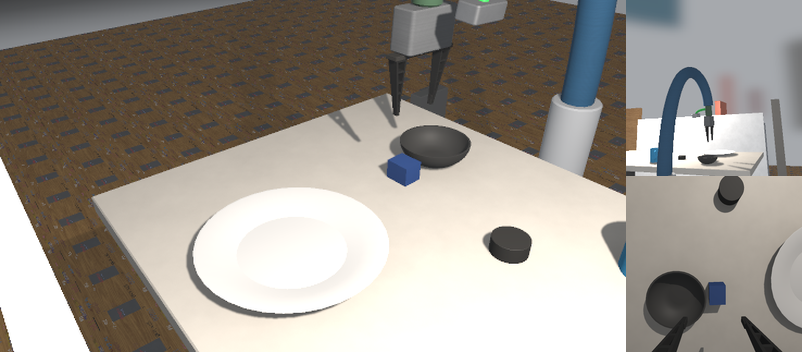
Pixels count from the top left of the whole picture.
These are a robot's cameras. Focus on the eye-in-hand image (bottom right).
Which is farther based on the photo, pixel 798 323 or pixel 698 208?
pixel 798 323

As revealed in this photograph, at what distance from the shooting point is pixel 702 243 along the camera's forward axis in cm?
25.2

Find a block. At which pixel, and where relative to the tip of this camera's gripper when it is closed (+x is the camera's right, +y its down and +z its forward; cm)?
(717, 293), offset (0.6, -1.2, 8.3)

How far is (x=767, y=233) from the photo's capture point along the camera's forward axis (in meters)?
0.262

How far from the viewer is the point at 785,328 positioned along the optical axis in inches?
11.23

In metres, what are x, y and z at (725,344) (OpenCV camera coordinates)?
(0.026, 0.188, 0.276)

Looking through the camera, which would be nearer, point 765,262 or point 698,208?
point 698,208

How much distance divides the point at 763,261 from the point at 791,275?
0.072 meters

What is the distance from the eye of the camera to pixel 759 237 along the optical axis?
0.856 feet

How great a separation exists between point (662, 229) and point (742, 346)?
0.323m

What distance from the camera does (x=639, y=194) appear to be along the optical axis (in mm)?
233

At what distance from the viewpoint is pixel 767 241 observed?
0.863 feet

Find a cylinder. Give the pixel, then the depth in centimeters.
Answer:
[730, 190], 22.6 centimeters

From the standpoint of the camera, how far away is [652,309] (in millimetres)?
226

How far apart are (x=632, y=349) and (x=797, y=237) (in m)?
0.437

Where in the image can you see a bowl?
(676, 299)

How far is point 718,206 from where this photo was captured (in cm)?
24.8

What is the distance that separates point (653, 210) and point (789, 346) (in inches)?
17.47

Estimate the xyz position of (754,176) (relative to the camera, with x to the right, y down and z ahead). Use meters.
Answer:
(0.084, -0.186, 0.249)
